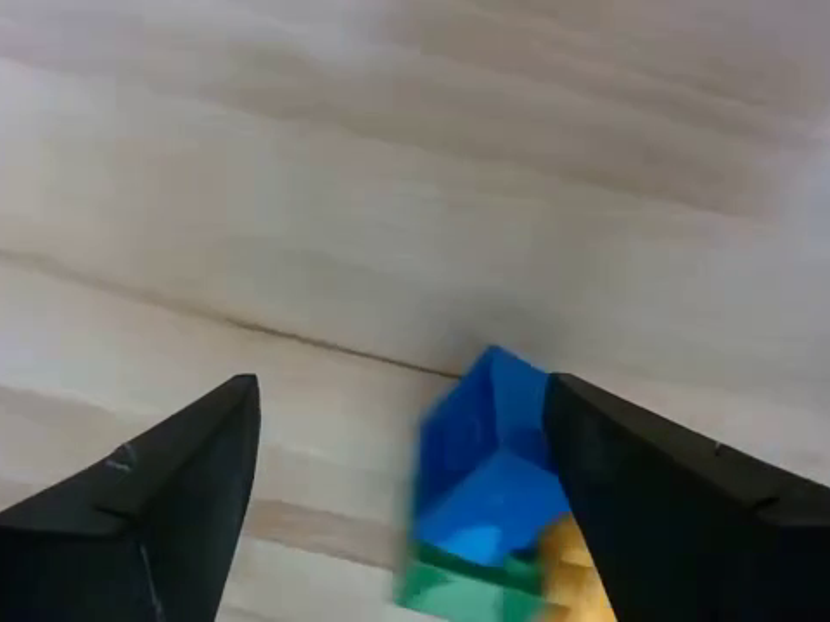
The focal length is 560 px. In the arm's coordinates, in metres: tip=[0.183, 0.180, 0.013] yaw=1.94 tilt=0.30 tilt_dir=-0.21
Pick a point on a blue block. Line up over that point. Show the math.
Blue block: pixel (491, 458)
Where the gripper would land: (427, 334)
Gap right in the image ≈ 0.016 m
Gap up in the image ≈ -0.004 m
Image right, in the arm's axes = (cos(yaw), sin(yaw)) = (cos(1.94), sin(1.94)) = (-0.361, 0.933)
Image up, in the arm's axes = (-sin(yaw), cos(yaw)) = (-0.933, -0.361)
Move = gap right * image right + gap up * image up = 0.016 * (-0.361, 0.933) + (-0.004) * (-0.933, -0.361) = (-0.002, 0.016) m
New position = tip + move = (0.183, 0.180) + (-0.002, 0.016) = (0.181, 0.196) m
Length of the move = sqrt((-0.002)^2 + 0.016^2) = 0.016 m
Lined up before moving (within 0.02 m)? 0.016 < 0.02, so yes
